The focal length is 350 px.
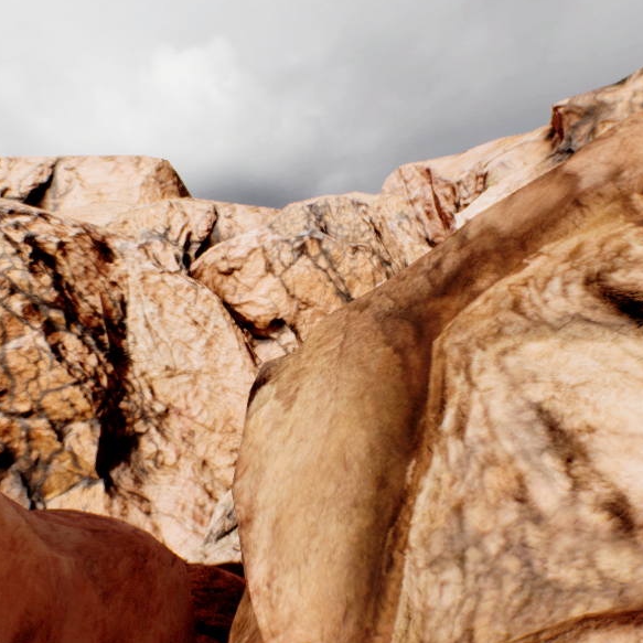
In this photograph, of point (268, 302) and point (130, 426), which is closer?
point (130, 426)

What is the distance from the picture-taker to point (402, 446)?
145 inches

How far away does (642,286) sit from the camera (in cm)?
381

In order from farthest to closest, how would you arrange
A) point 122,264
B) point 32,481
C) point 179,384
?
point 122,264 → point 179,384 → point 32,481

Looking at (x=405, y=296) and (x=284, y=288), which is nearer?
(x=405, y=296)

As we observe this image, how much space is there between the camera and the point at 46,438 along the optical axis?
63.1ft

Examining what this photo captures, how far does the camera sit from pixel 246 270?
3319 cm

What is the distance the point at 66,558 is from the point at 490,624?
5.49m

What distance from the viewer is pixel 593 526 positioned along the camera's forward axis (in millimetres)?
2370

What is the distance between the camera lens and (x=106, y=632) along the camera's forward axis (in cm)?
486

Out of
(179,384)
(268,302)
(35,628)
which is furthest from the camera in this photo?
(268,302)

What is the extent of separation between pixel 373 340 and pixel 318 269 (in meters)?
29.0

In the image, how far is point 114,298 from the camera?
25.3 meters

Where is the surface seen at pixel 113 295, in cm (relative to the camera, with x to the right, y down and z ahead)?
(-1468, -183, 2526)

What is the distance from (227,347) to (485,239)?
1024 inches

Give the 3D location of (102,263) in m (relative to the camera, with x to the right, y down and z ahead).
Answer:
(-15.79, -4.17, 25.89)

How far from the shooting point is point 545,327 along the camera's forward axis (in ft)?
14.2

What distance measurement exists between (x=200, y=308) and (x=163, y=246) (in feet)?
24.1

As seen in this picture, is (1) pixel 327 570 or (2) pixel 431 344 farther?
(2) pixel 431 344

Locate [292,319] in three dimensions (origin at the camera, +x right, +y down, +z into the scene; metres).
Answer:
(-2.61, -0.16, 32.54)

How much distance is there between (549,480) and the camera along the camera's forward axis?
267 cm

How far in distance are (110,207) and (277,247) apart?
17502mm

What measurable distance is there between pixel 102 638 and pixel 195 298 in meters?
26.9
